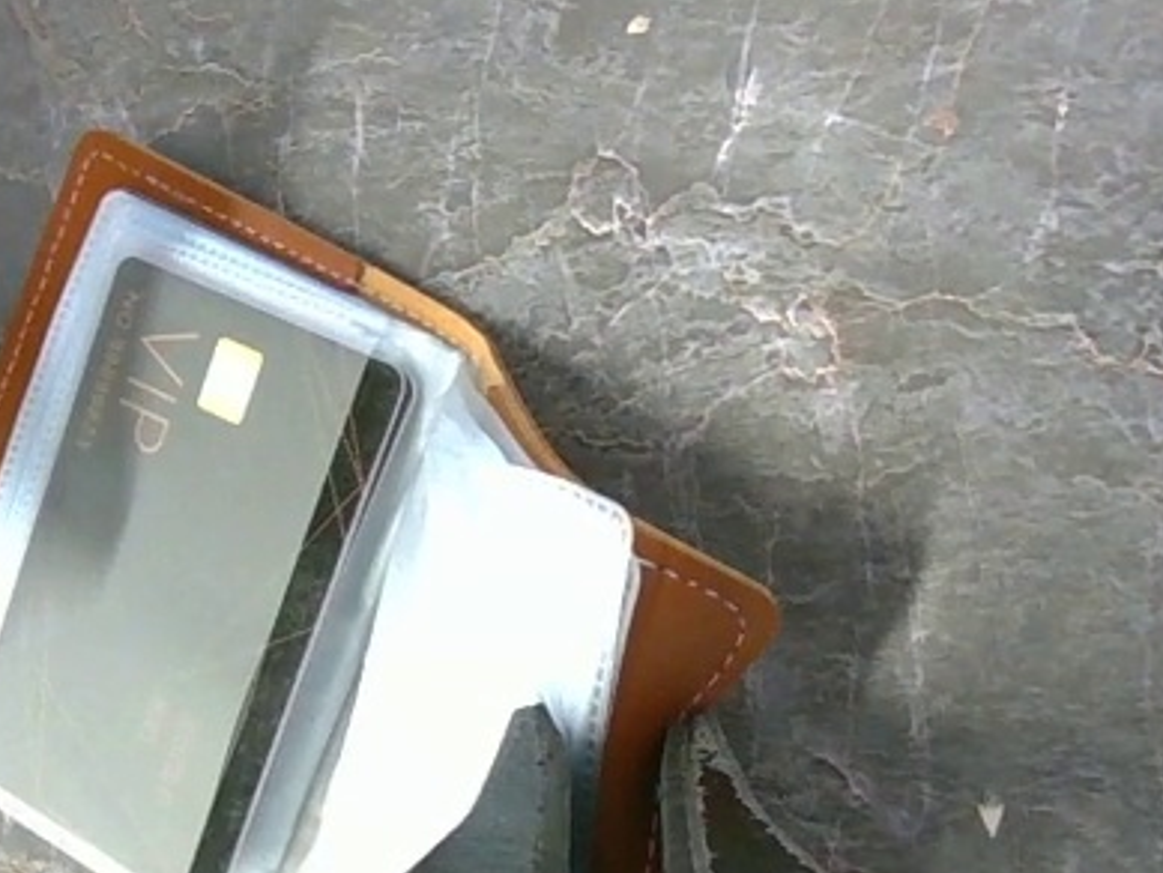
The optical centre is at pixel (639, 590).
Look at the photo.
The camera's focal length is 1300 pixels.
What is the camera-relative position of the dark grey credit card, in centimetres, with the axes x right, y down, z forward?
(-5.8, -2.4, 18.6)

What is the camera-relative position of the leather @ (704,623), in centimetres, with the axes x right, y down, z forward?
(0.7, 0.4, 14.2)

